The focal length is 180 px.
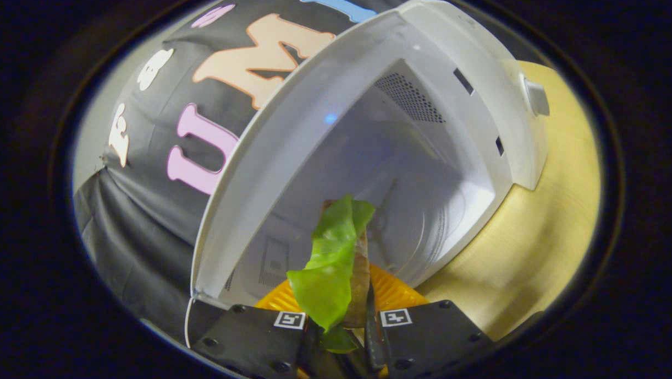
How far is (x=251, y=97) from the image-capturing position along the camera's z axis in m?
0.385

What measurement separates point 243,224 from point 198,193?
0.595 metres

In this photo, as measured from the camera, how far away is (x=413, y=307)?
0.061 m

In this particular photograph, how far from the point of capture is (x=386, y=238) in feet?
0.745

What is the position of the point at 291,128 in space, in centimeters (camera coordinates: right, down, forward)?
(-1.9, -3.0, 7.1)

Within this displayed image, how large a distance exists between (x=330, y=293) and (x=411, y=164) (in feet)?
0.825

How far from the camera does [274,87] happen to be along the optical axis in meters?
0.385

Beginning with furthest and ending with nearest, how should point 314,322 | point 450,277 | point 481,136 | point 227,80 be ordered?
point 227,80 → point 450,277 → point 481,136 → point 314,322

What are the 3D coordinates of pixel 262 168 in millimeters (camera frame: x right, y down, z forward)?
(-34, -11, 76)

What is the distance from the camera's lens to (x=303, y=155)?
3.03 inches

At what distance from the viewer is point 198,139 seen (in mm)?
402

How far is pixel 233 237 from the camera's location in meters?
0.089

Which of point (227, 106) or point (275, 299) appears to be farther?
point (227, 106)

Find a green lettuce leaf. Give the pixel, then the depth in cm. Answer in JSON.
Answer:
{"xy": [331, 263], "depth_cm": 8.9}

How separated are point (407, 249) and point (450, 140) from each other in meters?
0.150

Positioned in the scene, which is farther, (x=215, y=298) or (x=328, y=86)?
(x=215, y=298)

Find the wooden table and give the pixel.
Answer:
(540,242)

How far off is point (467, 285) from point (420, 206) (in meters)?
0.141

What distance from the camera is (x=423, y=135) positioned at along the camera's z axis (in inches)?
6.38
